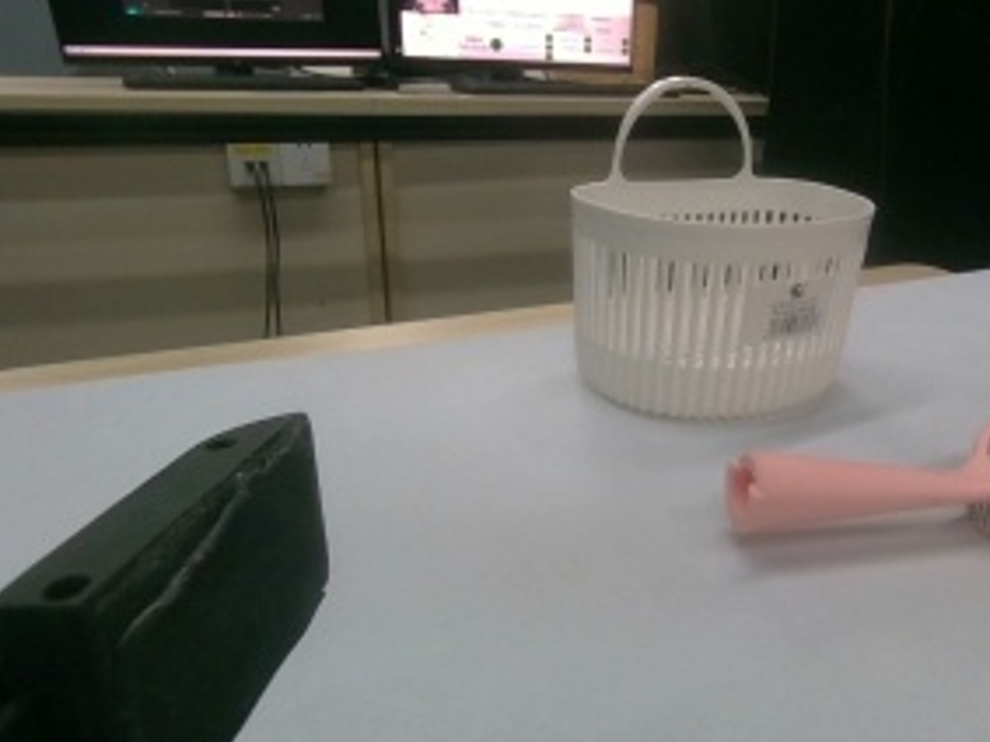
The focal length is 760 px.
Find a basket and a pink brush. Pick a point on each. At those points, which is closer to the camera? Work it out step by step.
Basket: pixel (715, 260), depth: about 33.7 cm
Pink brush: pixel (792, 491), depth: about 26.8 cm
Compare the depths: 26.8 < 33.7
Closer: pink brush
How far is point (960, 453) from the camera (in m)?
0.36
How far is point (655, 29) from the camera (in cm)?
196.1
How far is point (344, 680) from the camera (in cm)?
21.8
